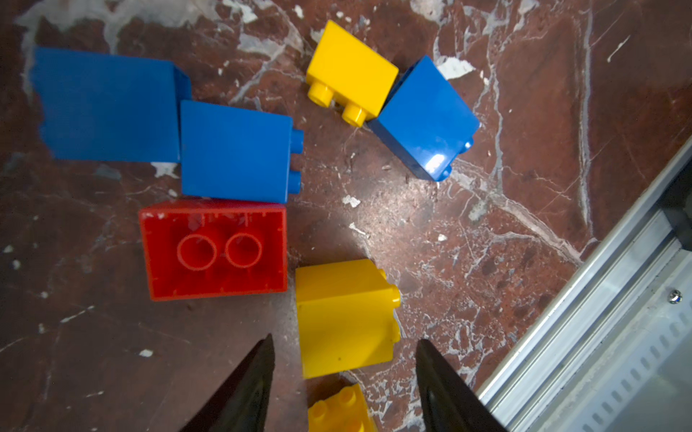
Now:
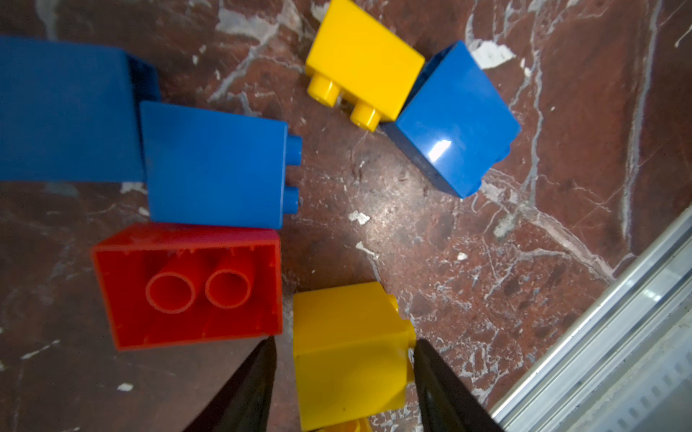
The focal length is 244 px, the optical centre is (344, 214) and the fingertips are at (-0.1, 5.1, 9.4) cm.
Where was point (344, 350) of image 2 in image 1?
[339, 303]
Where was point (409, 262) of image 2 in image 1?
[395, 241]
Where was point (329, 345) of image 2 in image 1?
[327, 298]
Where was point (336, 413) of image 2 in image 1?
[333, 363]
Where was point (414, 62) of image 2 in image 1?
[390, 71]
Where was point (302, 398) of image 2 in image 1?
[304, 347]
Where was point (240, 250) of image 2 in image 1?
[254, 216]
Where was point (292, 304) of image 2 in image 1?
[294, 275]
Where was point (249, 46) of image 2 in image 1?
[262, 61]
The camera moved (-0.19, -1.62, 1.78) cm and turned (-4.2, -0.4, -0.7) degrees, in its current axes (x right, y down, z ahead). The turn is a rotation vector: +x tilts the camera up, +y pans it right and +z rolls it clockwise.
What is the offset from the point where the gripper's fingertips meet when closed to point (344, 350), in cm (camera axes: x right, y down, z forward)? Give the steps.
Same point in image 1: (339, 303)
Lens distortion: small
With the camera's turn undone = (339, 303) rotated by (4.2, 0.4, 0.7) degrees = (340, 283)
Shift in y = 283 - 350 = -67 px
Pixels from centre = 283 - 214 = 69 px
Depth = (focal length · move down - pixels from centre · move ahead) / shift = (244 · (-1.62) - 69 · 1.78) / (-67) = (-395.28 - 122.82) / (-67) = -518.1 / (-67) = 7.7 cm
Right of the camera ≈ 0.0 cm
Down from the camera ≈ 4.0 cm
Offset = (right, down, depth) - fingertips = (0.0, 4.0, 7.7) - (-0.1, 5.1, 9.4) = (0.1, -1.1, -1.7) cm
Is that point where the fingertips would close? maybe
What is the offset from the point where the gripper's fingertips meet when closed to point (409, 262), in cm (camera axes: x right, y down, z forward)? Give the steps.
Same point in image 1: (395, 241)
Lens distortion: small
With the camera's turn undone = (395, 241) rotated by (4.2, 0.4, 0.7) degrees = (396, 224)
Shift in y = 224 - 262 = -38 px
Pixels from centre = 224 - 214 = 10 px
Depth = (focal length · move down - pixels from centre · move ahead) / shift = (244 · (-1.62) - 10 · 1.78) / (-38) = (-395.28 - 17.8) / (-38) = -413.08 / (-38) = 10.9 cm
Right of the camera = (x - centre x) · depth / focal length = (409 - 344) · 10.9 / 244 = 2.9 cm
Down from the camera = (y - centre y) · depth / focal length = (262 - 214) · 10.9 / 244 = 2.1 cm
Offset = (right, down, depth) - fingertips = (2.9, 2.1, 10.9) - (-0.1, 5.1, 9.4) = (3.0, -3.0, 1.5) cm
Is that point where the fingertips would close? no
